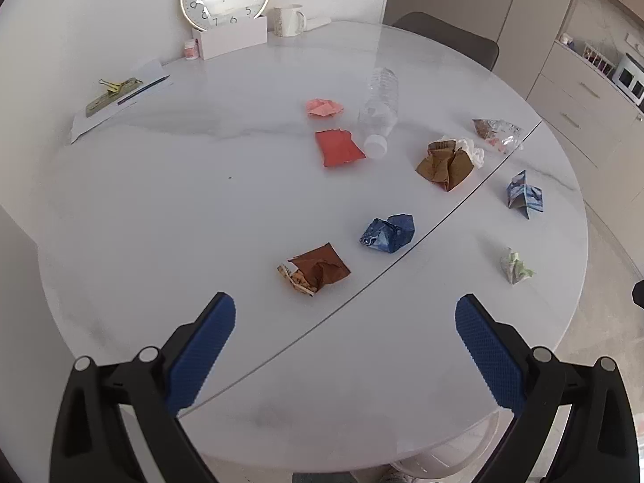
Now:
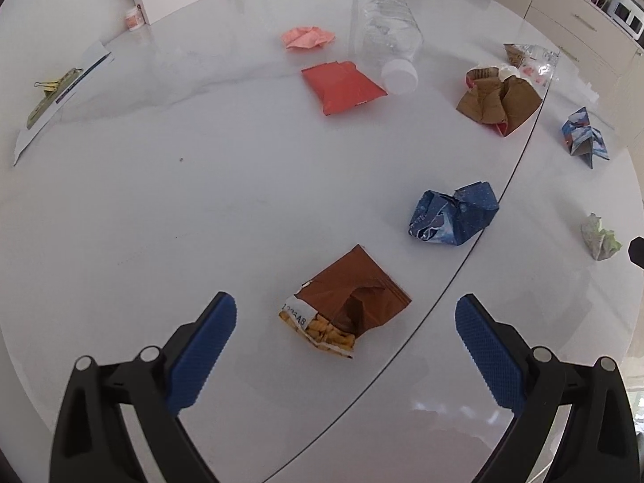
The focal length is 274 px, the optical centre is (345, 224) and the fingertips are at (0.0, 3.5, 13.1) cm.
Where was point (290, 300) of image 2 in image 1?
[285, 262]
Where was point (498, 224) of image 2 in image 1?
[425, 246]
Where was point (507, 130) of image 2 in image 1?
[449, 187]
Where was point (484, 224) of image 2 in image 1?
[408, 241]
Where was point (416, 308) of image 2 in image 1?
[356, 281]
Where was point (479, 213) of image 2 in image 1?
[405, 234]
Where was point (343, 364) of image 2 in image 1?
[307, 300]
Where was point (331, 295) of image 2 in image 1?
[307, 262]
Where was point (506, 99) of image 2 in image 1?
[452, 165]
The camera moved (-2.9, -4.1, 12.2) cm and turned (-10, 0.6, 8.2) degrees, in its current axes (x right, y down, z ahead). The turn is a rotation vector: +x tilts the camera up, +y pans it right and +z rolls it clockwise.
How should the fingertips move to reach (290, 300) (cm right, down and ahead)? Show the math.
Same point in image 1: (285, 262)
Lens distortion: small
Corrected for the turn = (285, 262) rotated by (10, -0.6, -8.2) degrees = (285, 222)
Parallax in y = 222 - 300 = -78 px
Pixels from centre = 222 - 224 = -2 px
Depth = (focal length * move down - pixels from centre * move ahead) / parallax = (274 * (-4.1) - (-2) * 12.2) / (-78) = (-1123.4 - (-24.4)) / (-78) = -1099 / (-78) = 14.1 cm
Right of the camera ≈ -2.9 cm
Down from the camera ≈ 4.1 cm
From the fingertips = (right, down, depth) - fingertips = (-2.9, 4.1, 14.1) - (0.0, 3.5, 13.1) = (-2.9, 0.6, 1.0) cm
Between the fingers? maybe
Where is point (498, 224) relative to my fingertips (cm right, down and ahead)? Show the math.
Same point in image 1: (425, 246)
Lens distortion: too large to triangulate
Depth by eye ≈ 18.6 cm
Right of the camera ≈ 11.8 cm
Down from the camera ≈ 0.0 cm
From the fingertips = (right, down, depth) - fingertips = (11.8, 0.0, 18.6) - (0.0, 3.5, 13.1) = (11.8, -3.5, 5.5) cm
Between the fingers? no
